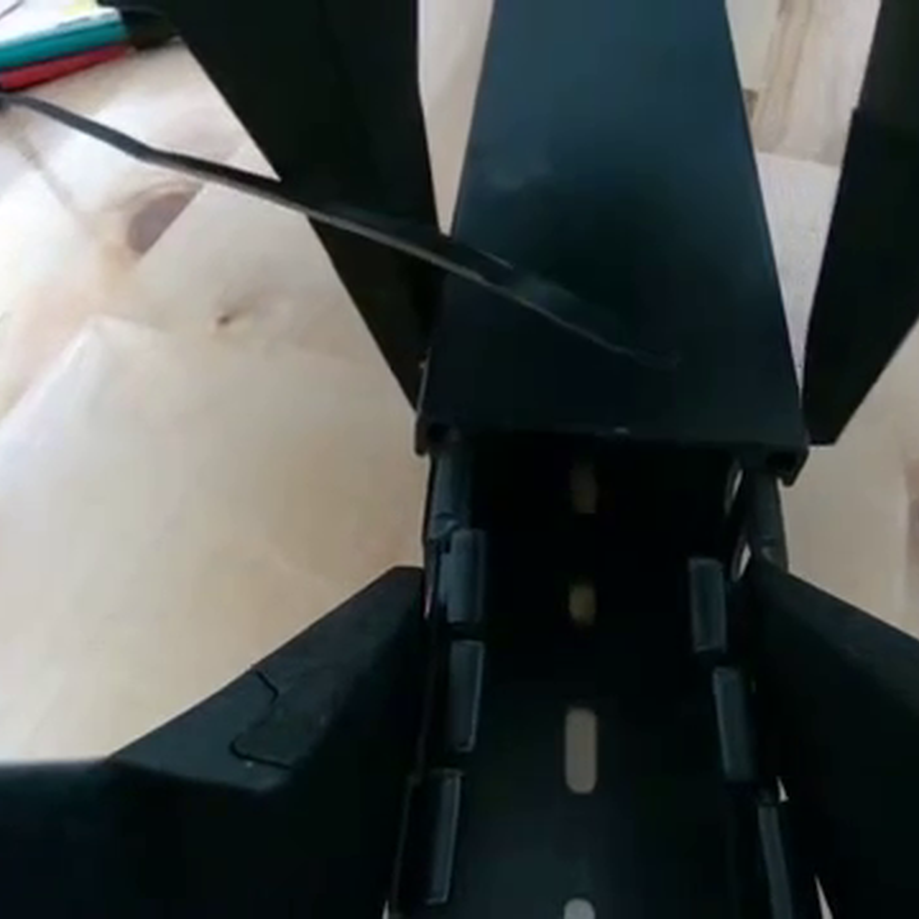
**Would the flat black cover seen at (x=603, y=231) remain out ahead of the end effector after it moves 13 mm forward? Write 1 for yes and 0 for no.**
1

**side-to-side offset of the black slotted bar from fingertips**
left: 4 mm

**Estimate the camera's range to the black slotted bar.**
roughly 91 mm

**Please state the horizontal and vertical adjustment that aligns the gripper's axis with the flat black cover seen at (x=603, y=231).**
right: 2 mm and up: 46 mm

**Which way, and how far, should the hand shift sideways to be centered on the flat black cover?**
right: 2 mm

